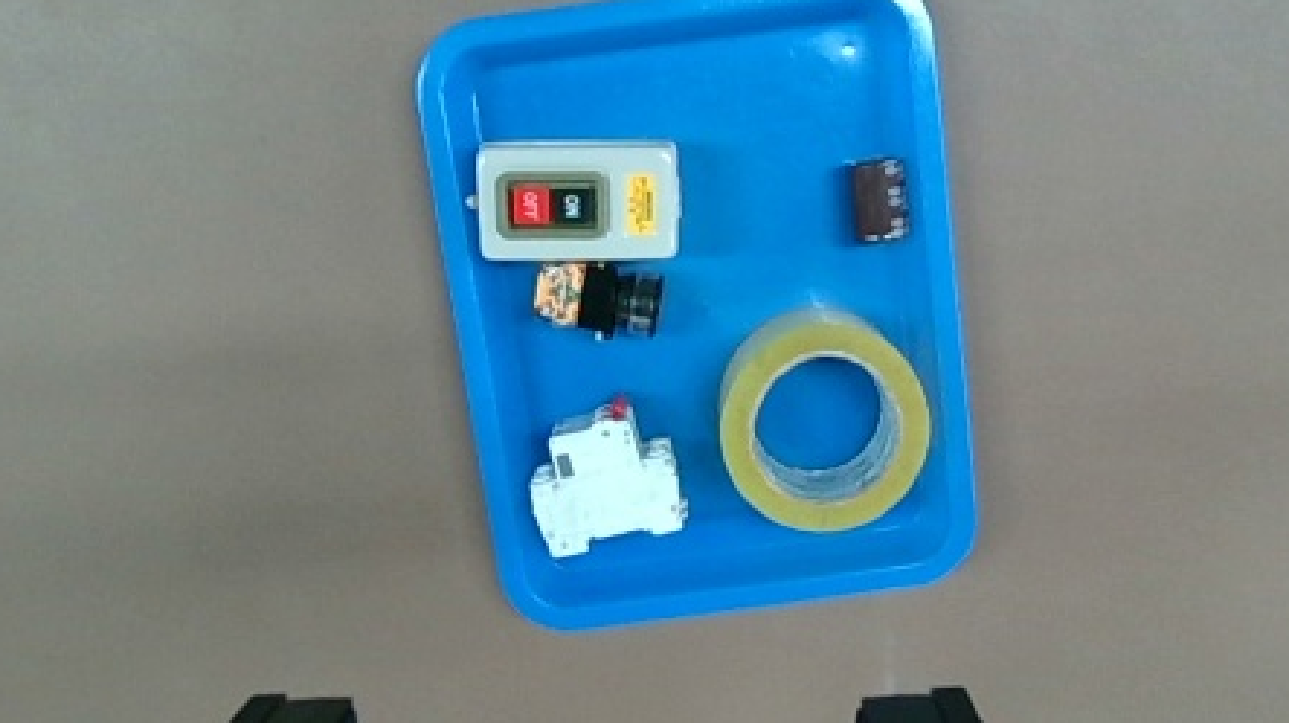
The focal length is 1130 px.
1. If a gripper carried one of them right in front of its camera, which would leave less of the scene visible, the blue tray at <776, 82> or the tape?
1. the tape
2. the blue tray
2.
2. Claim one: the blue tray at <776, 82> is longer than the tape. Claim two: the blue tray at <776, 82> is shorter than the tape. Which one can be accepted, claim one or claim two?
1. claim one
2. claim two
1.
